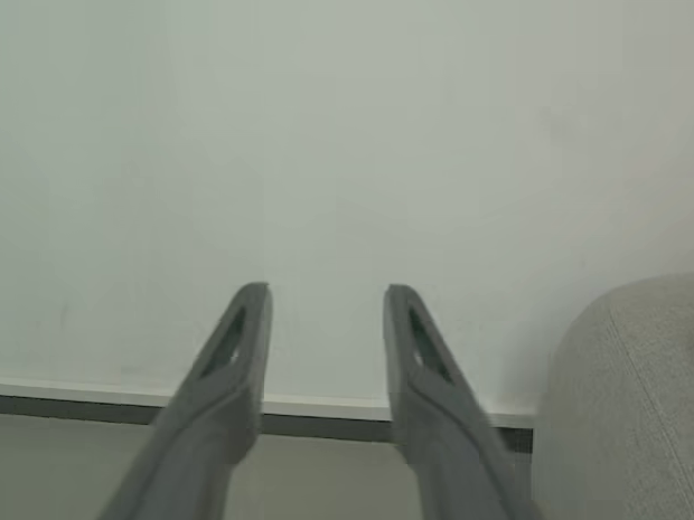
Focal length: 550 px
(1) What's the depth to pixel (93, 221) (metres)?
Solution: 0.682 metres.
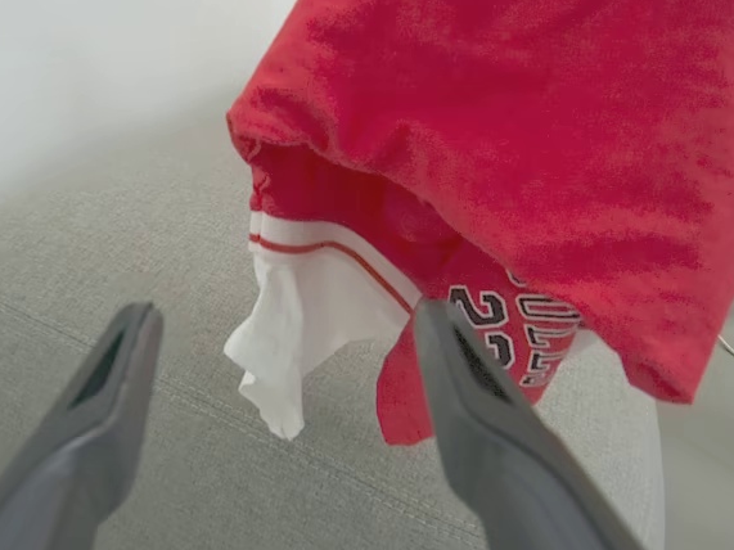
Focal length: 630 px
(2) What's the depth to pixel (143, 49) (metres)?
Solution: 0.754 metres.
